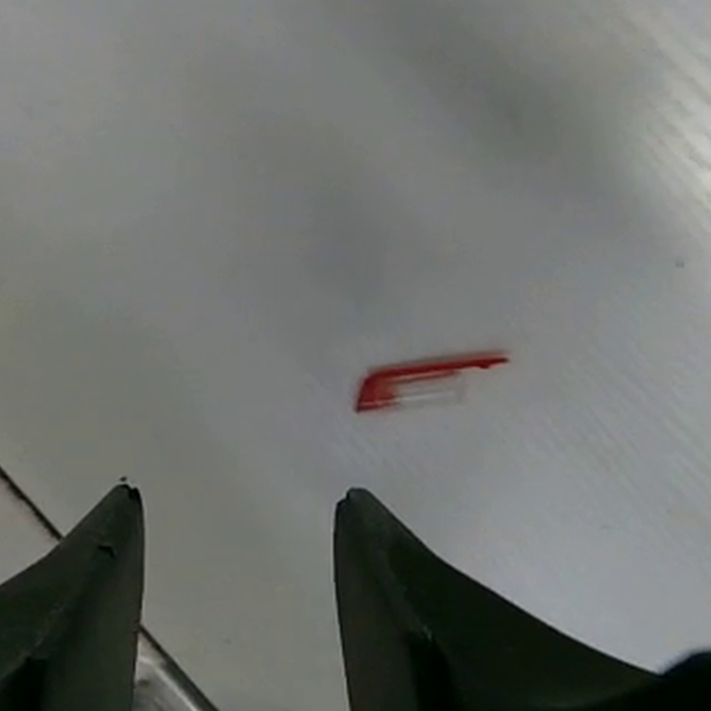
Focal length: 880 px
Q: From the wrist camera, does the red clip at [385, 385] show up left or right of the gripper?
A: Right
